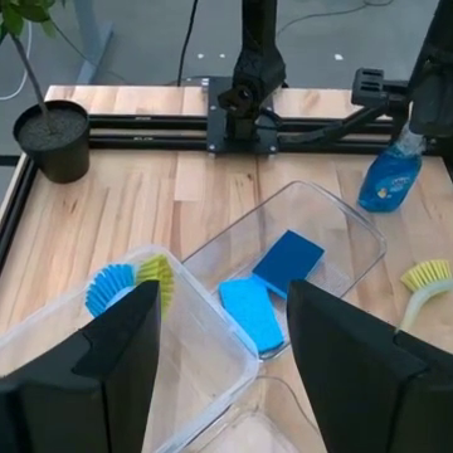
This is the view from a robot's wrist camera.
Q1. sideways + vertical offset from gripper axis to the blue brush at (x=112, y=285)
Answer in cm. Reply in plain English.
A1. The in-plane displacement from the gripper axis to the blue brush at (x=112, y=285) amounts to 8.8 centimetres left and 13.6 centimetres down.

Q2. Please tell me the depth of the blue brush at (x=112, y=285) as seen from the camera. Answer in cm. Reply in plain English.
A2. Looking through the camera, the blue brush at (x=112, y=285) is about 40.9 centimetres away.

